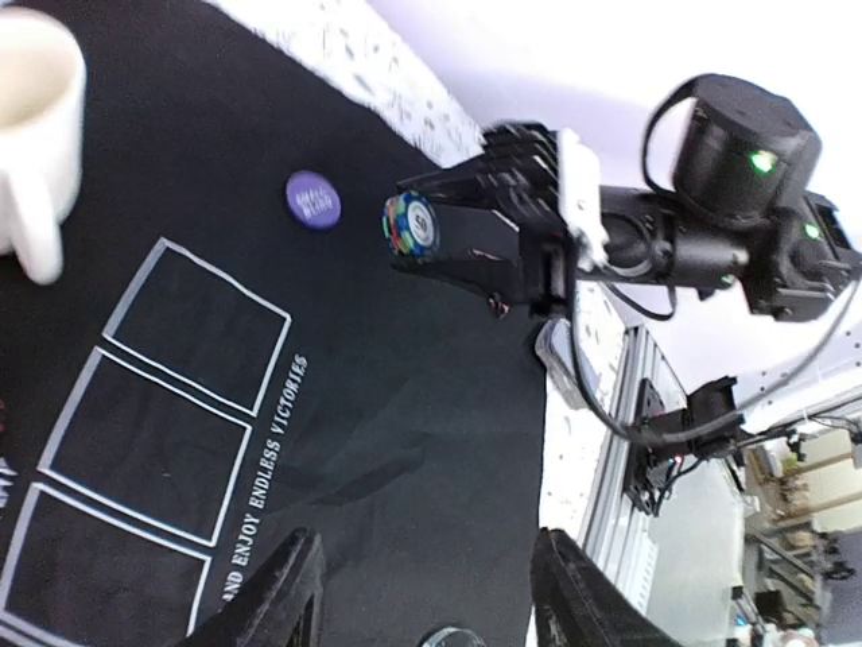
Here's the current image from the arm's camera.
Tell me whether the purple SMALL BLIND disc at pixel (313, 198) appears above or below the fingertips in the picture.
above
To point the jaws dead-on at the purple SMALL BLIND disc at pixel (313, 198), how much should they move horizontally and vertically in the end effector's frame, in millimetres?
87 millimetres left, 26 millimetres up
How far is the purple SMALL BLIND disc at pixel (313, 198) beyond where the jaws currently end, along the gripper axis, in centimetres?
27.3 centimetres
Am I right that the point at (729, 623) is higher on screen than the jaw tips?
no
